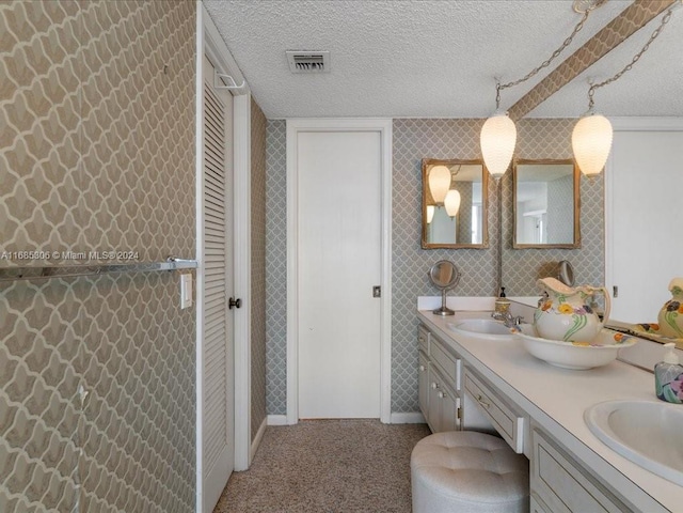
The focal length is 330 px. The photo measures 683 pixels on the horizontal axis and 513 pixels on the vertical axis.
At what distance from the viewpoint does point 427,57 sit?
1.75m

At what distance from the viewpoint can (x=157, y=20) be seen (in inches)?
41.6

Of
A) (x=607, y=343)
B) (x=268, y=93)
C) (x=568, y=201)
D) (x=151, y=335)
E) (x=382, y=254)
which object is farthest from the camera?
(x=382, y=254)

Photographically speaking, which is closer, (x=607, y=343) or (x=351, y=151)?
(x=607, y=343)

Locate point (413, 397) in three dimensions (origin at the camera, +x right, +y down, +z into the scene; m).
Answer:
(0.55, 1.08, 2.57)

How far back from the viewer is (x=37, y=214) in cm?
64

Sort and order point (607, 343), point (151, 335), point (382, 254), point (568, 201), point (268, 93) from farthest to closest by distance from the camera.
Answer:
point (382, 254) > point (268, 93) > point (568, 201) > point (607, 343) > point (151, 335)

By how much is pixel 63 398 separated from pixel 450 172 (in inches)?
97.0

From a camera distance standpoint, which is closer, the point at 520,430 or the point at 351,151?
the point at 520,430

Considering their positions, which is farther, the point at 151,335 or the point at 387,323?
the point at 387,323

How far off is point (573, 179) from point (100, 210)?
6.60 feet

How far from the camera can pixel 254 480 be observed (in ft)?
6.38

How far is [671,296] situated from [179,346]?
1.77 meters

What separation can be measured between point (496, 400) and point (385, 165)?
5.93ft

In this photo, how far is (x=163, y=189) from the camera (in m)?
1.11

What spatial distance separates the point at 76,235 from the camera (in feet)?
2.42

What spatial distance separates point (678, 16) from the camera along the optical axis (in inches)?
46.4

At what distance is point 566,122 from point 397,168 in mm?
1096

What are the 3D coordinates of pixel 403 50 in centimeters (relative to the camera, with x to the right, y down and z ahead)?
(32, -104, 170)

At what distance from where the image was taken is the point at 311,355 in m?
2.65

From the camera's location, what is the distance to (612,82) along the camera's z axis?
1466 mm

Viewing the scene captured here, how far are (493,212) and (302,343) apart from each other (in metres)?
1.77

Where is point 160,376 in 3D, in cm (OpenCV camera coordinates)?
(-59, 39, 109)
